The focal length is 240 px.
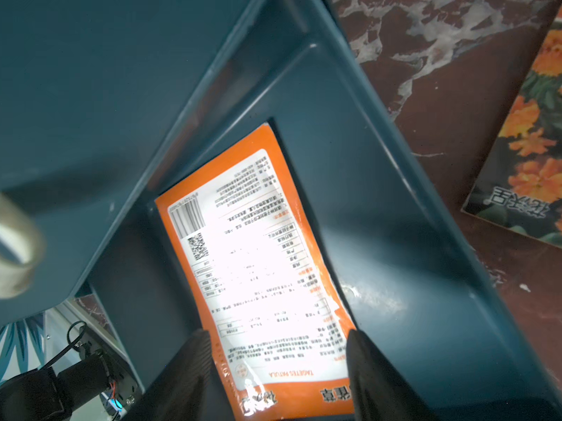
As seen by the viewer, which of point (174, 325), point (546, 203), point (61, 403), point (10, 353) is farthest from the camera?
point (10, 353)

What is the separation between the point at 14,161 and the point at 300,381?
0.176 m

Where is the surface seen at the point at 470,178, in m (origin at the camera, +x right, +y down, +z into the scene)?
(0.130, -0.020, 0.164)

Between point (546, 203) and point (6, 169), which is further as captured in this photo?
point (546, 203)

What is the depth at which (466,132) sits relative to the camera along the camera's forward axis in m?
0.163

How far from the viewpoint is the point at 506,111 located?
152 mm

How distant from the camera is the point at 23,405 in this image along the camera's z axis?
32.4 centimetres

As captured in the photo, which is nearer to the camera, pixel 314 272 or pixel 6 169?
pixel 6 169

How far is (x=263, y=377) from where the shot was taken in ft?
0.557

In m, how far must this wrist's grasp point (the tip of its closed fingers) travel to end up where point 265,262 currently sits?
0.064

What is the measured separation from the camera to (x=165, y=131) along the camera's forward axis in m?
0.076

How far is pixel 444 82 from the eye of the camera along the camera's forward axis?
165 mm

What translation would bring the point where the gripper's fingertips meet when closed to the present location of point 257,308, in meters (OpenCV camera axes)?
(-0.015, 0.014, 0.068)

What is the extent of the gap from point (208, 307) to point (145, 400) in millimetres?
118

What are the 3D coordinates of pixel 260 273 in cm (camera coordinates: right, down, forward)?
(-1.4, 3.9, 15.9)

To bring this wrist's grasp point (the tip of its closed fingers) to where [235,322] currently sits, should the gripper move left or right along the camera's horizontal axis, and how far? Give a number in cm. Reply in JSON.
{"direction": "left", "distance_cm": 3.2}

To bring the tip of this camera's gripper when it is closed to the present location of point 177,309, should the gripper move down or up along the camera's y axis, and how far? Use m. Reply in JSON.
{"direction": "down", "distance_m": 0.024}

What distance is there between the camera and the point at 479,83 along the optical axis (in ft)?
0.514

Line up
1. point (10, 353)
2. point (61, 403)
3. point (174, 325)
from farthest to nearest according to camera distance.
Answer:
point (10, 353)
point (61, 403)
point (174, 325)

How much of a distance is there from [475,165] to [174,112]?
0.616 ft

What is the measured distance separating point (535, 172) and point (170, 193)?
0.761 ft

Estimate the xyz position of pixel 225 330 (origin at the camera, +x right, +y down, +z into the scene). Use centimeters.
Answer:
(-4.2, 8.3, 17.6)

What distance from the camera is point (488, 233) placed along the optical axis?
163mm

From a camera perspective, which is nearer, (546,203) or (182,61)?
(182,61)

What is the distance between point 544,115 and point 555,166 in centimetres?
2.8

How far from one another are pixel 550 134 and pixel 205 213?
0.693ft

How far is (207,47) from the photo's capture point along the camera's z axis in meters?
0.060
